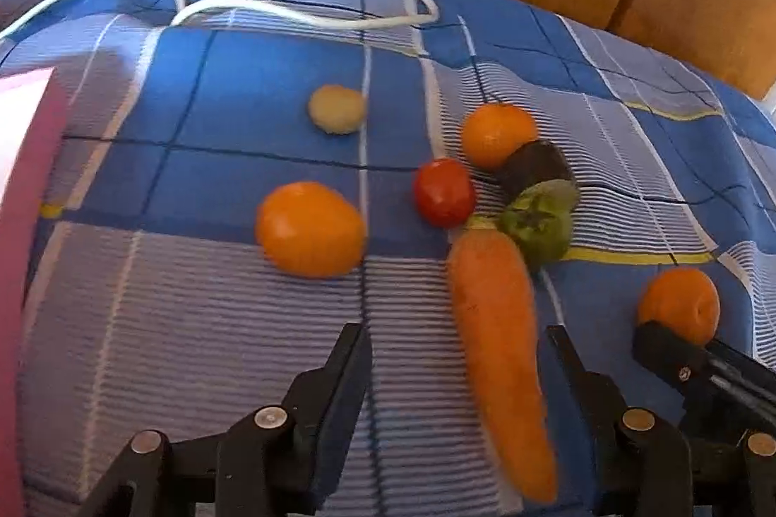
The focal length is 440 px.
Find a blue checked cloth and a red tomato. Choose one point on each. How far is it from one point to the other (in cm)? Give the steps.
Blue checked cloth: at (159, 316), depth: about 12.3 cm
Red tomato: at (442, 185), depth: about 17.8 cm
Difference in the image plane: about 10.8 cm
Depth difference = 17.8 - 12.3 = 5.5 cm
Distance = sqrt(difference in the image plane^2 + depth difference^2) = sqrt(10.8^2 + 5.5^2) = 12.1 cm
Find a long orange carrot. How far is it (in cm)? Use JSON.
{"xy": [489, 284], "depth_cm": 14.9}
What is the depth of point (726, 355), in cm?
16.2
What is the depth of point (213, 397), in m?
0.113
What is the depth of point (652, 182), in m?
0.272
